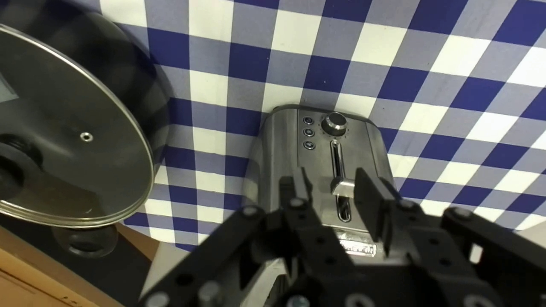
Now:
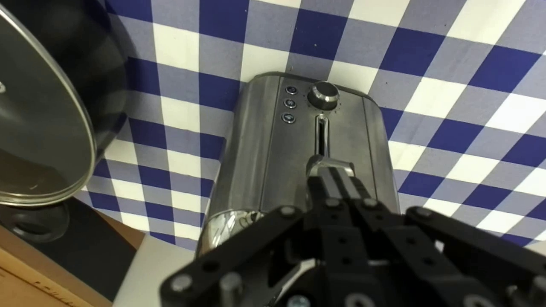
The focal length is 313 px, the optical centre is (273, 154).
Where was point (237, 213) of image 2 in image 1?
hidden
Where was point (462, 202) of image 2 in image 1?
[451, 201]
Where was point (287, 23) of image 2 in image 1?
[301, 66]
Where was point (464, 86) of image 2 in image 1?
[446, 108]
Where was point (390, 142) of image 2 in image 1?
[388, 155]
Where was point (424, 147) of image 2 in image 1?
[416, 158]
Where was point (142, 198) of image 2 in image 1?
[170, 214]
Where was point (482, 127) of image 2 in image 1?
[463, 139]
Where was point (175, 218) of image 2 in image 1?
[200, 230]
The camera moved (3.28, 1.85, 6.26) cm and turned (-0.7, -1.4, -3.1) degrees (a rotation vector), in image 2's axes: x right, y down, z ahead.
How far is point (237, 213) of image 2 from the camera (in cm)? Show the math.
In image 1: hidden, so can't triangulate
Depth ≈ 20.5 cm
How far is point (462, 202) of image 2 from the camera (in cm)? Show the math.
In image 1: (451, 201)
Lens distortion: small
Without the rotation = (451, 201) rotated by (0.7, 1.4, 3.1) degrees = (458, 208)
Shift in y = 208 - 202 = 6 px, too small to triangulate
Depth ≈ 41.6 cm
